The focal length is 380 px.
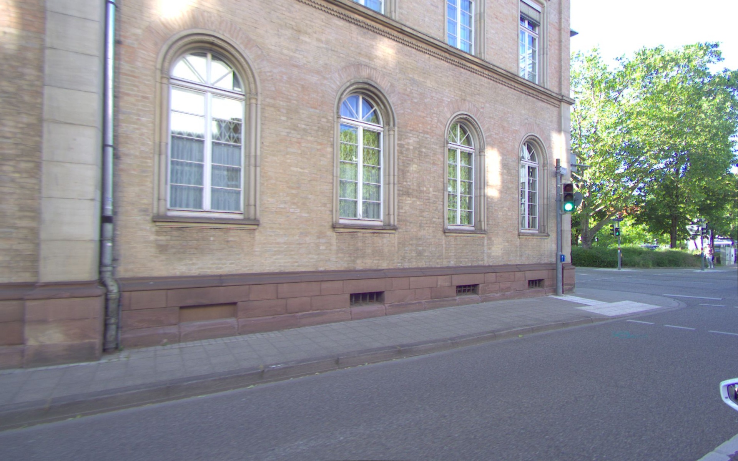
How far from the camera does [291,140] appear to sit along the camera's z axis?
673cm

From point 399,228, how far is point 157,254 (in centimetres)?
458

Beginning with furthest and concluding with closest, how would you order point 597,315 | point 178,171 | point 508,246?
1. point 508,246
2. point 597,315
3. point 178,171

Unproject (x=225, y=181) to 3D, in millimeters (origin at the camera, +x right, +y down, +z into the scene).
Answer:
(-2519, -859, 6493)

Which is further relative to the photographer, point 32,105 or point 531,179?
point 531,179

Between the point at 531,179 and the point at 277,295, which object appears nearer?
the point at 277,295

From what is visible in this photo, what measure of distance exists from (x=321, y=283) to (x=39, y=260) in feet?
13.0

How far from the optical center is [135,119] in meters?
5.37

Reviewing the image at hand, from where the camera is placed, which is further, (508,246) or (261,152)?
(508,246)

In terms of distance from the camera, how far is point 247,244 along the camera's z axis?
6291 millimetres

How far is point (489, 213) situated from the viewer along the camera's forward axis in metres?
9.96

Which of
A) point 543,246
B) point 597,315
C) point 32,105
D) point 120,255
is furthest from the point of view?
point 543,246

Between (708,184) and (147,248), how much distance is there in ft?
113

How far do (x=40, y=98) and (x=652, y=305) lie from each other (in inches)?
505

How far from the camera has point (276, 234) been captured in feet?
21.5

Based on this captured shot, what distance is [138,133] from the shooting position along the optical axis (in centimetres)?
540

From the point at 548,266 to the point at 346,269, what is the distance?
7201mm

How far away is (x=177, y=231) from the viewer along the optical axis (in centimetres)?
568

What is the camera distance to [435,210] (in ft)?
28.9

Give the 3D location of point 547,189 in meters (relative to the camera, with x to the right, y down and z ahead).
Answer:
(5.43, -1.30, 11.71)

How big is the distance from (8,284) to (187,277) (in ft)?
6.43

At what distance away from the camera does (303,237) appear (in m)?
6.83

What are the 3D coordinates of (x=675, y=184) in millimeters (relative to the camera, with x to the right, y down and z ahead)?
(23920, -3696, 29796)
